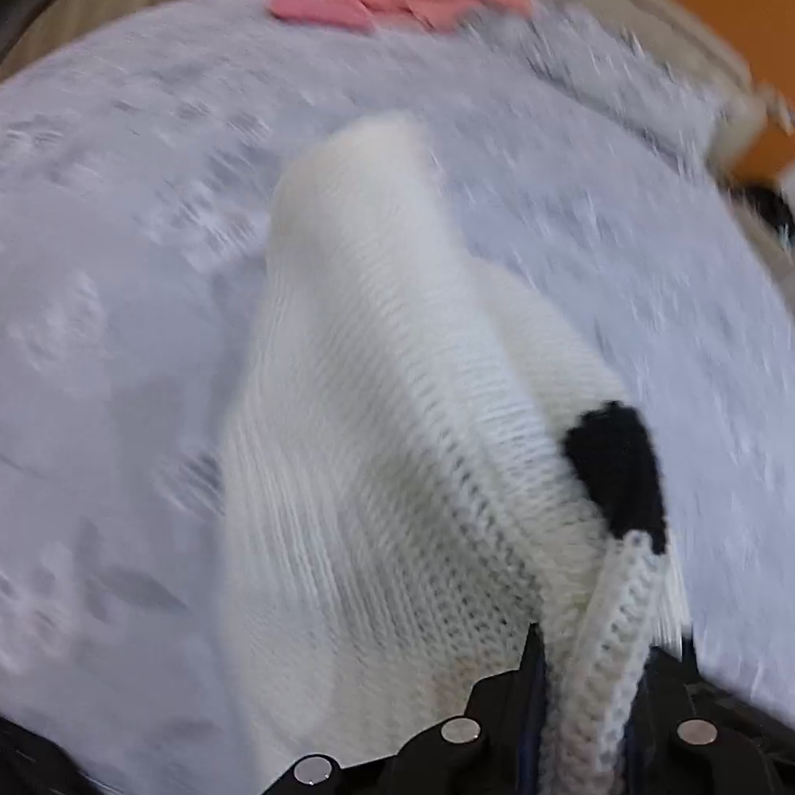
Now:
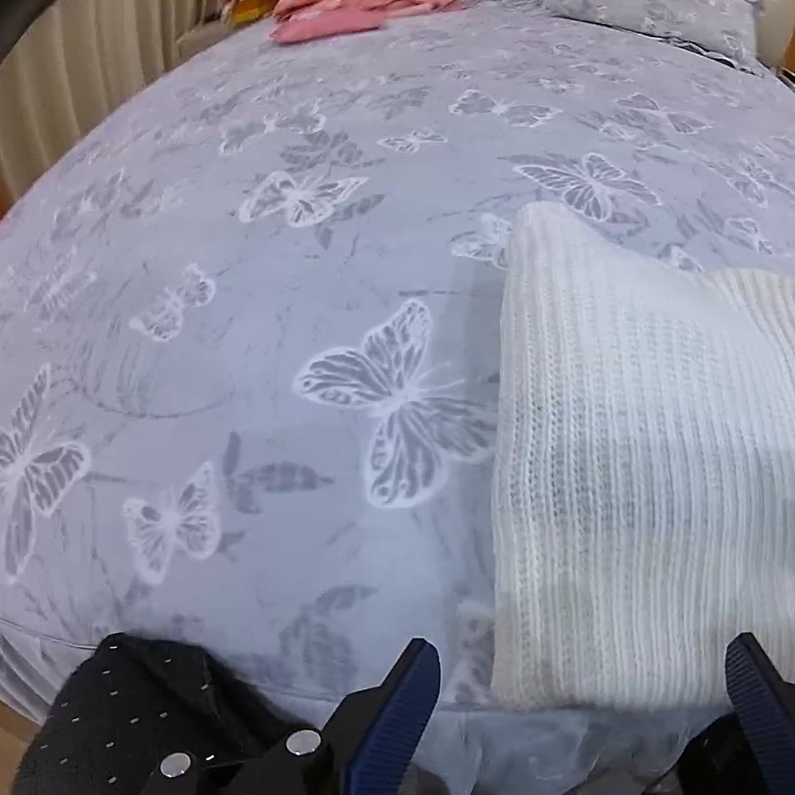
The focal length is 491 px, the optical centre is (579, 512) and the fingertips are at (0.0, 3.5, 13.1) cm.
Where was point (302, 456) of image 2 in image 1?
[158, 571]
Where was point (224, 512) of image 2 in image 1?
[77, 612]
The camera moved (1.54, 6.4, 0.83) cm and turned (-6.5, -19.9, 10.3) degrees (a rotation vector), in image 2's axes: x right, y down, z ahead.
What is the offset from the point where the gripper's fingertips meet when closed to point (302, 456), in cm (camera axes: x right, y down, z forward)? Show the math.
Same point in image 1: (158, 571)
Lens distortion: too large to triangulate
Depth by eye ~ 22.4 cm
Right of the camera ~ -14.3 cm
Down from the camera ~ -2.9 cm
Offset = (right, down, depth) - fingertips = (-14.3, -2.9, 22.4) - (0.0, 3.5, 13.1) = (-14.3, -6.4, 9.3) cm
Would closing now pinch that exact spot? no
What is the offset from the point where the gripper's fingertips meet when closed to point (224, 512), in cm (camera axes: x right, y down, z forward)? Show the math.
Same point in image 1: (77, 612)
Lens distortion: too large to triangulate
Depth by eye ~ 20.1 cm
Right of the camera ~ -18.0 cm
Down from the camera ~ 0.0 cm
Offset = (right, down, depth) - fingertips = (-18.0, 0.0, 20.1) - (0.0, 3.5, 13.1) = (-18.0, -3.5, 7.0) cm
Would closing now pinch that exact spot? no
